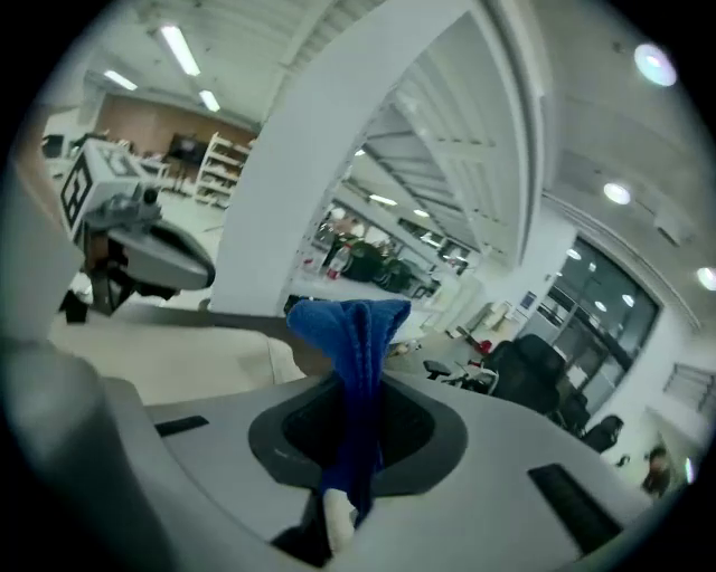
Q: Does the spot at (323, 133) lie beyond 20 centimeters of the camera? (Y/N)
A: Y
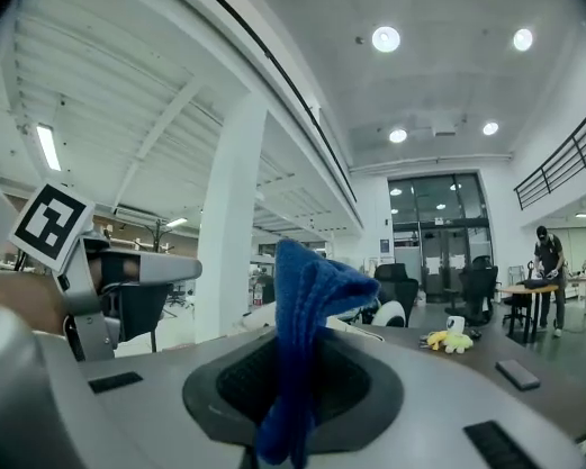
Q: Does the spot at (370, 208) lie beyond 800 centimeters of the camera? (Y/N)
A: N
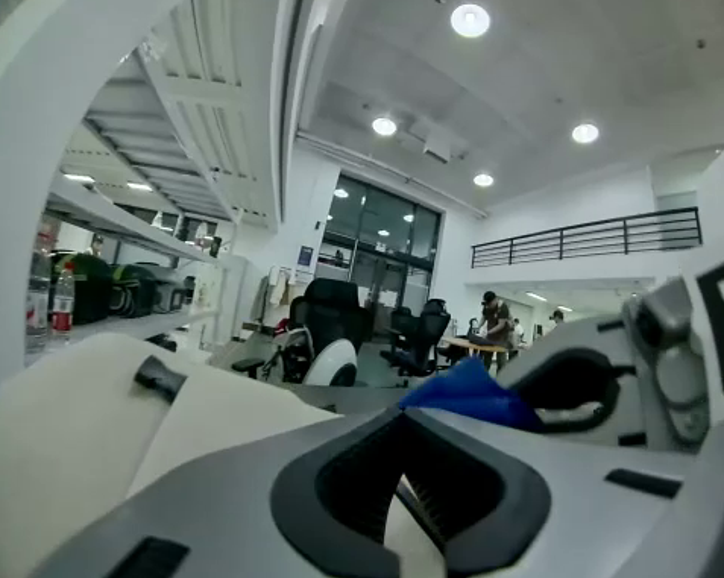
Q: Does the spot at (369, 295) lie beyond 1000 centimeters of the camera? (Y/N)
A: N
